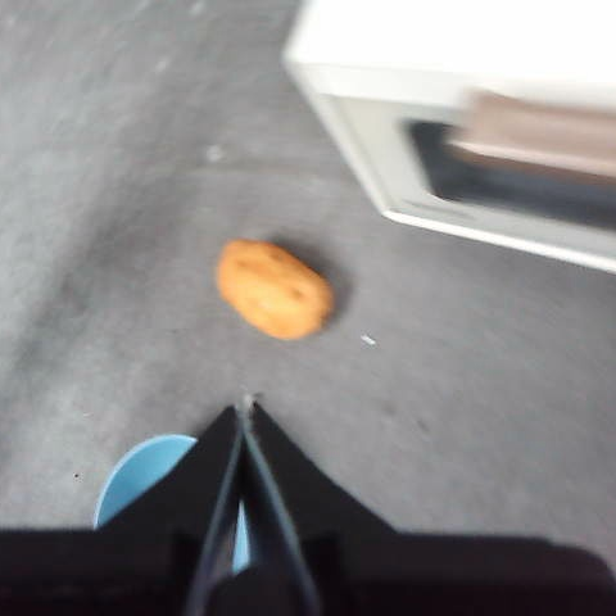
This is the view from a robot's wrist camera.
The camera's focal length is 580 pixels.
<question>What's the distance from the claw tips to the small orange-tan potato? No need to be exact. Write numbers in words.</question>
<answer>eleven inches</answer>
